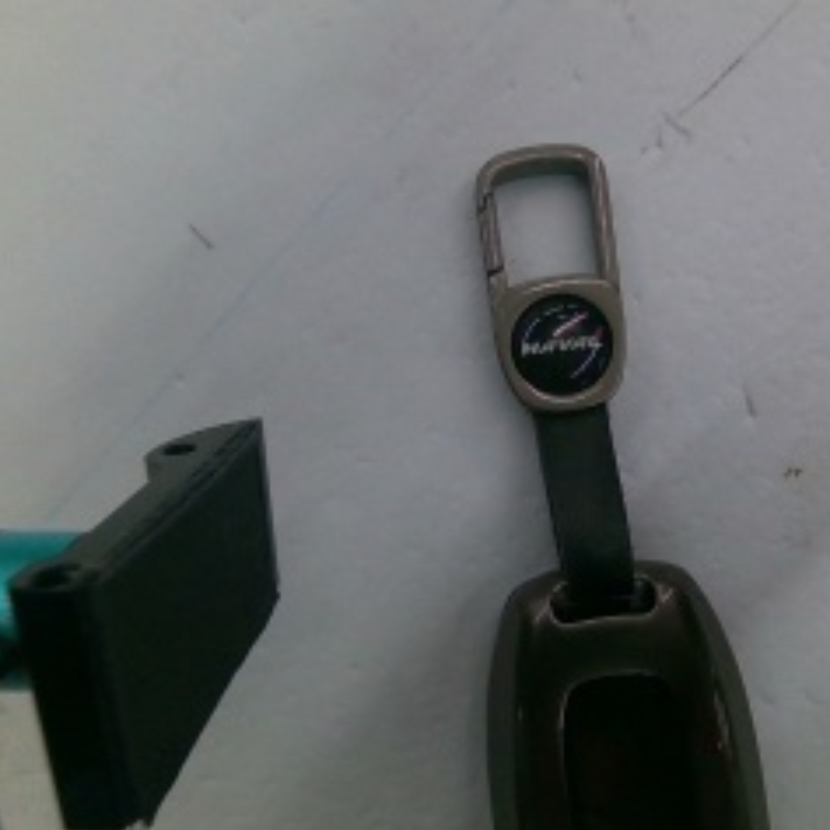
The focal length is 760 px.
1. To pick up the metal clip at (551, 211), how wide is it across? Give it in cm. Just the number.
2.1
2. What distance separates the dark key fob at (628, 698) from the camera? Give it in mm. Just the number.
110
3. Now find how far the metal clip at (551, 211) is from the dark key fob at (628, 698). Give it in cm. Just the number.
7.7
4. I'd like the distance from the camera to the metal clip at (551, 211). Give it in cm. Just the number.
12.6
